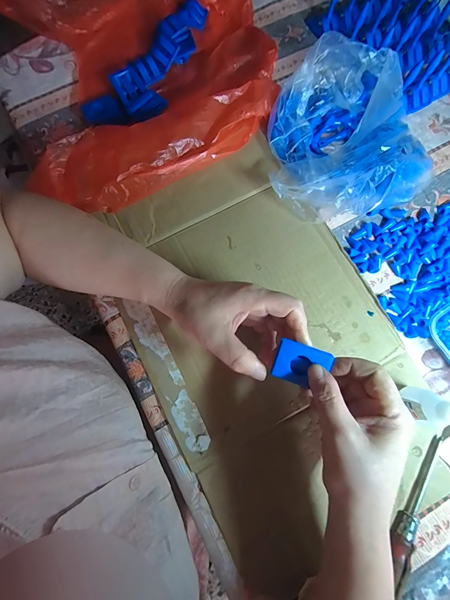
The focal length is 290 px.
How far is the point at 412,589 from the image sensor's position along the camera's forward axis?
25.5 cm

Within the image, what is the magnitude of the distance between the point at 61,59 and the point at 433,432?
2.093 feet

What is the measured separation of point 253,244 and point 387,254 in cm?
15.3

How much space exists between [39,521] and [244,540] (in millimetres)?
168

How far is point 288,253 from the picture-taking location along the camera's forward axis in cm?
32.7

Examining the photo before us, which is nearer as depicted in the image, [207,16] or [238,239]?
[238,239]

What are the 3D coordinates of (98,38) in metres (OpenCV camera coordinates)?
(-0.176, -0.363, 0.399)

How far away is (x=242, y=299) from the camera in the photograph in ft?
0.784

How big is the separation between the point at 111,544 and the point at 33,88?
0.520 meters

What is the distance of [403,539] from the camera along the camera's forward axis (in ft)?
0.825

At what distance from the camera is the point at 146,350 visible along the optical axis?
0.303m

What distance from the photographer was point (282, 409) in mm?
289

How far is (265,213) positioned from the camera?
0.337m

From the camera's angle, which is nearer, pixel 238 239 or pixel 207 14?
pixel 238 239

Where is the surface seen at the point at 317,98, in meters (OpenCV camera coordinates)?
(0.110, -0.240, 0.343)

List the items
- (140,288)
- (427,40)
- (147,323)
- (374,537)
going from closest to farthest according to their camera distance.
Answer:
(374,537)
(140,288)
(147,323)
(427,40)

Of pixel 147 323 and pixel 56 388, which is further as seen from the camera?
pixel 147 323

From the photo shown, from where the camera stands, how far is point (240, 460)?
0.276 meters

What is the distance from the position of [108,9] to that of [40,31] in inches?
3.92

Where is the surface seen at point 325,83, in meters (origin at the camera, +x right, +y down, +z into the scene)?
(0.118, -0.254, 0.337)

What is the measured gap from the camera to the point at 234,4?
1.312 feet

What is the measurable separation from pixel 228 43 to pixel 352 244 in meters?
0.327

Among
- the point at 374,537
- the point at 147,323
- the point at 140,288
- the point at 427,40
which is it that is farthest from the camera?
the point at 427,40
